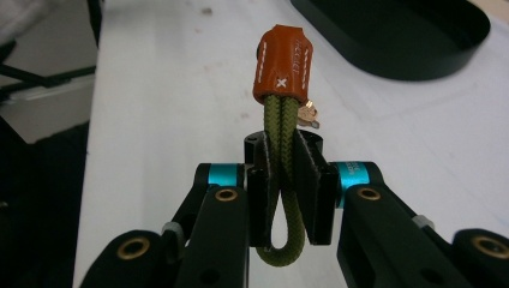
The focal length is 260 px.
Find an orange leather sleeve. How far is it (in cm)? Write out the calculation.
Pixel: (282, 64)
Edges: (257, 62), (309, 68)
Size in pixels = √((309 - 257)² + (68 - 62)²) = 52 px
Physical size ≈ 1.9 cm
Depth = focal length · physical size / size in pixels = 260 · 1.9 / 52 = 9.5 cm
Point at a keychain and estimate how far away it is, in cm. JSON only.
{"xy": [282, 120], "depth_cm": 9.1}
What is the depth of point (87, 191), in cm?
23.4
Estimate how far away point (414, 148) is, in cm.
22.5
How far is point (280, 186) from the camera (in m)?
0.092
